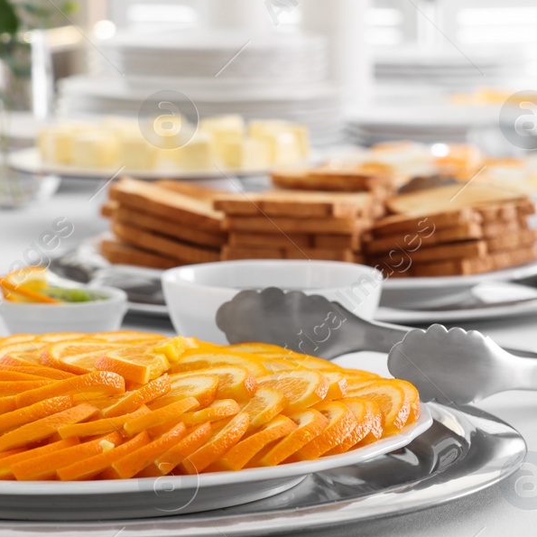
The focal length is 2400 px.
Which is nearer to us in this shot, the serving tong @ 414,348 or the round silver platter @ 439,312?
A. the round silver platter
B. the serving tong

B

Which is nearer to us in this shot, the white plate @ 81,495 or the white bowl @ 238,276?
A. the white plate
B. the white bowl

A

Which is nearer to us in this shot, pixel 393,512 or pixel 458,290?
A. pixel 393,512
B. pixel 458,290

A

